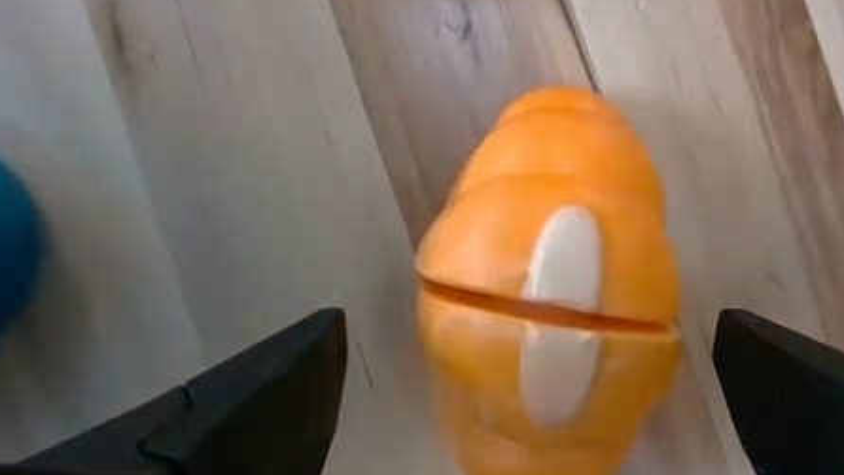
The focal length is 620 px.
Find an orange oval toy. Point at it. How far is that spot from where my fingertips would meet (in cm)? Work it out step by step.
Where the fingertips would meet: pixel (545, 341), depth: about 11.0 cm
Orange oval toy: pixel (545, 254), depth: about 8.5 cm
Forward = object depth - fingertip depth = 8.5 - 11.0 = -2.5 cm
Right of the fingertips: about -0.2 cm
Down from the fingertips: about -1.6 cm
Total distance = sqrt(forward^2 + right^2 + down^2) = sqrt((-2.5)^2 + (-0.2)^2 + (-1.6)^2) = 3.0 cm
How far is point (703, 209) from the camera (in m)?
0.12
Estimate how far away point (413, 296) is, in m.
0.12
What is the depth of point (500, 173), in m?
0.09
